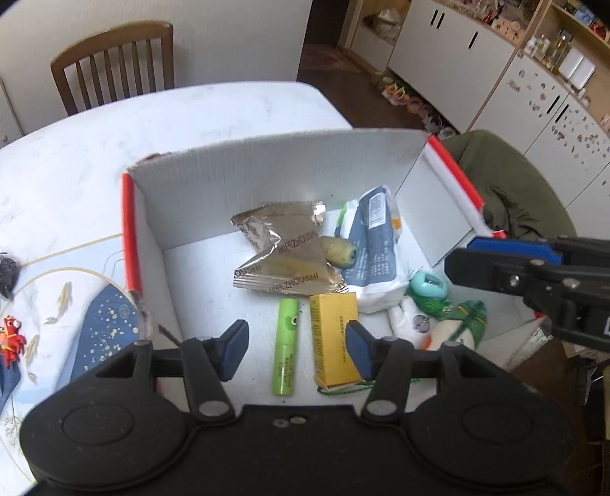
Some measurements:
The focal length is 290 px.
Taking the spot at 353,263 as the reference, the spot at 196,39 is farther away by 54.6 centimetres.
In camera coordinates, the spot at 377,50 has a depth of 200.1 centimetres.
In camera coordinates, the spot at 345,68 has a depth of 213.7 centimetres.
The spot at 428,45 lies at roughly 149.8 centimetres from the camera.
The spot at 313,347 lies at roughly 23.8 centimetres from the camera.
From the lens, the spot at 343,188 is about 28.3 centimetres away.
